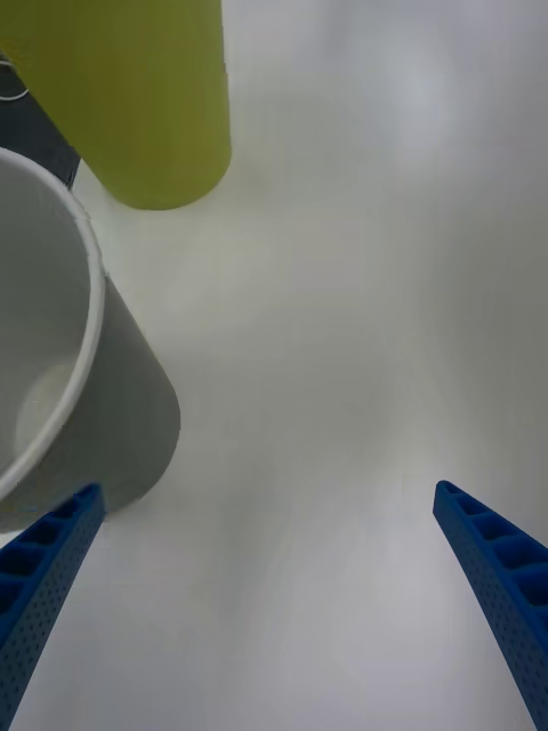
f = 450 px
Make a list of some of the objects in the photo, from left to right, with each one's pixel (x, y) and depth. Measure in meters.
- black object: [25, 129]; 0.542 m
- gray plastic cup: [85, 399]; 0.183 m
- yellow-green cup: [138, 88]; 0.338 m

